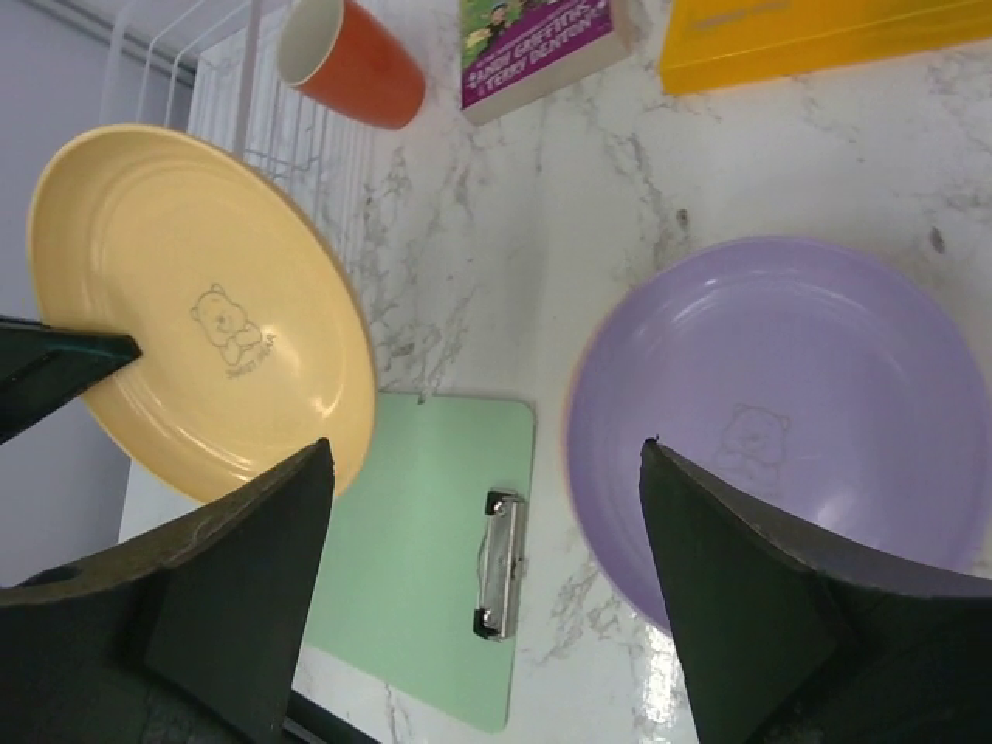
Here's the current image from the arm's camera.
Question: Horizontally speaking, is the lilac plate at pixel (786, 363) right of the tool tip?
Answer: Yes.

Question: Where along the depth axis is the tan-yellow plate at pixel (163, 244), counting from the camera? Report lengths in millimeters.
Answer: 292

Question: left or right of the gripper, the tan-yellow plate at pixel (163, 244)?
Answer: left

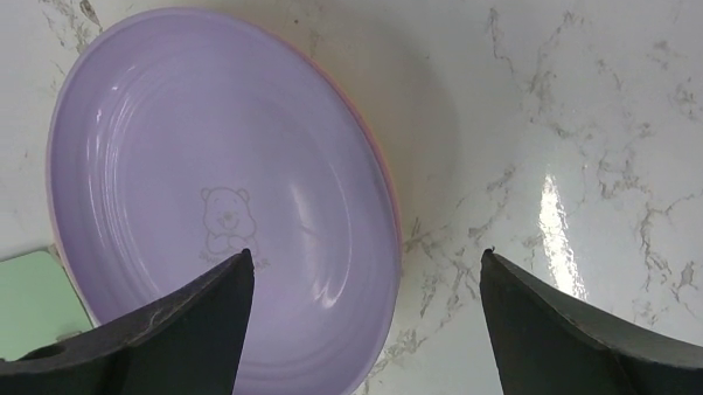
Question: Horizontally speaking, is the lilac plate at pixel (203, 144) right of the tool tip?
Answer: No.

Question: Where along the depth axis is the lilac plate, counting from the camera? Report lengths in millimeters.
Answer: 242

